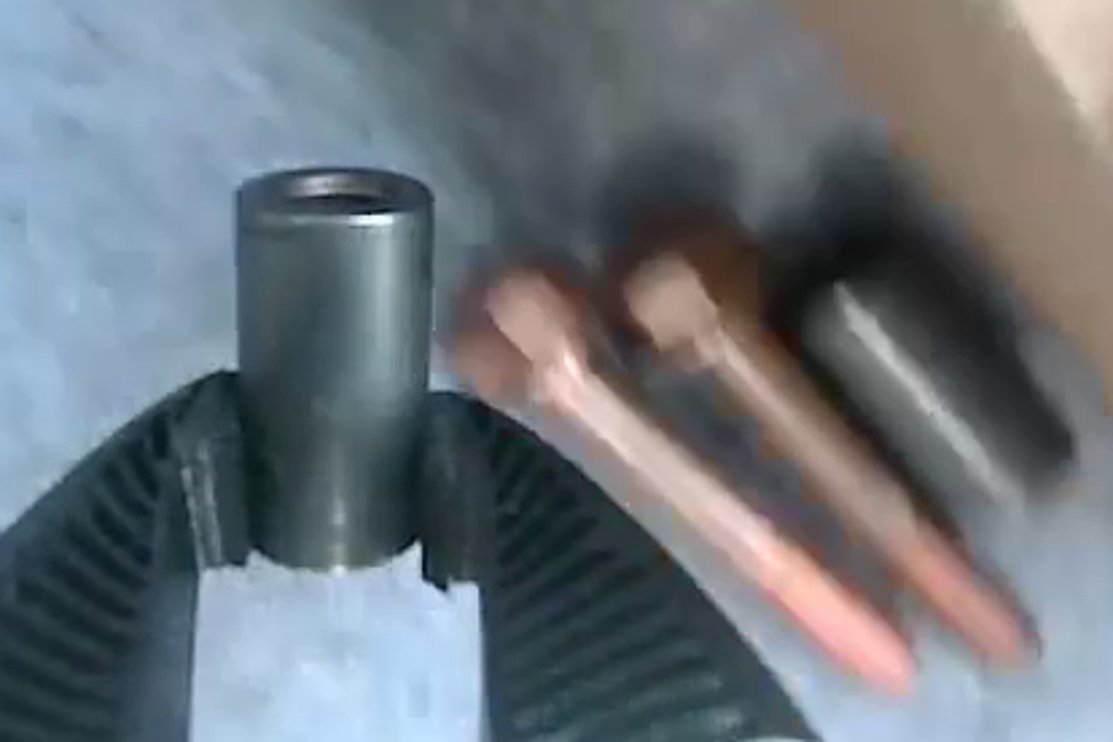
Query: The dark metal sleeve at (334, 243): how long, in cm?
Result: 3.8 cm
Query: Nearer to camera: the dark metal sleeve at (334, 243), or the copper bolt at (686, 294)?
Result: the dark metal sleeve
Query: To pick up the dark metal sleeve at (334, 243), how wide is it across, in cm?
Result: 1.7 cm
